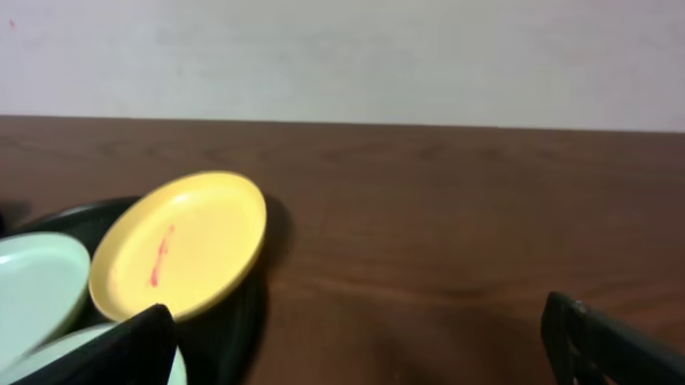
Estimate the camera's range to the spot at pixel (138, 300). Give it in millimeters. Roughly is fine. Use a full sentence.
Along the camera's viewing axis, the spot at pixel (138, 300) is 350 millimetres out.
Measure the straight-line distance from the spot at pixel (138, 300) to the spot at pixel (181, 339). Give it in millimeters. Roughly is fine. Use a full sentence.
distance from the spot at pixel (138, 300) to the spot at pixel (181, 339) is roughly 66 millimetres
Give me the difference in range between the spot at pixel (275, 119) and the spot at pixel (78, 291), the first being farther. Give it in millimeters. Roughly is fine. Use a full sentence.
The front-to-back separation from the spot at pixel (78, 291) back to the spot at pixel (275, 119) is 279 millimetres.
Estimate, in the real 3D scene, the distance from the spot at pixel (454, 295) to the spot at pixel (506, 48). Give it in millimeters. Roughly is fine. Use a full sentence.
A string stretched from the spot at pixel (454, 295) to the spot at pixel (506, 48) would measure 364 millimetres.
Is it more than 100 millimetres from the camera to the spot at pixel (181, 339)? (yes/no)
Yes.
From this vantage point, how far off is the spot at pixel (454, 295), in millimeters? Roughly is fine. Use a full sentence.
The camera's distance to the spot at pixel (454, 295) comes out to 347 millimetres.
quick check: the spot at pixel (506, 48) or the spot at pixel (264, 94) closer to cam? Use a full sentence.
Of the spot at pixel (506, 48) and the spot at pixel (264, 94), nearest the camera position is the spot at pixel (506, 48).
